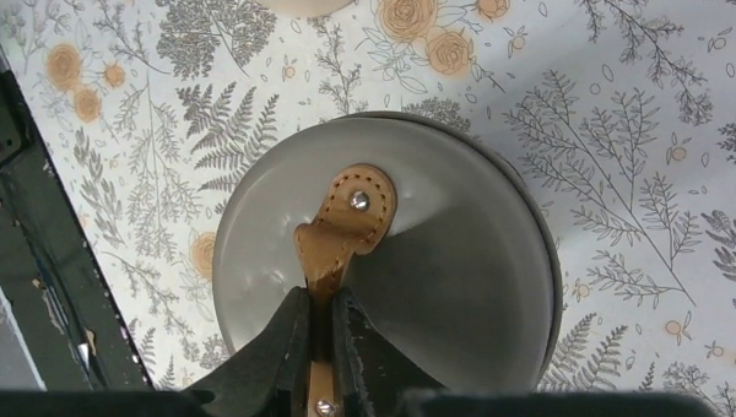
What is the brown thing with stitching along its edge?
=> It is a leather strap that looks like a handle.
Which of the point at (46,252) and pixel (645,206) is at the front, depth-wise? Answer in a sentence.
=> Out of the point at (46,252) and pixel (645,206), closest to the camera is pixel (645,206).
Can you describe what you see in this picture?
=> My dark gripper jaws are at a brown leather strap with metal studs on a round grey object, which rests on a white surface printed with plants and orange flowers.
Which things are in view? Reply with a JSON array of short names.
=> ["round grey object", "brown leather strap", "metal studs", "floral-patterned surface", "gripper jaws", "beige rounded object at the top edge"]
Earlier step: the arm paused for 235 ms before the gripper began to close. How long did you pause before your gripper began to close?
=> I paused for 235 ms.
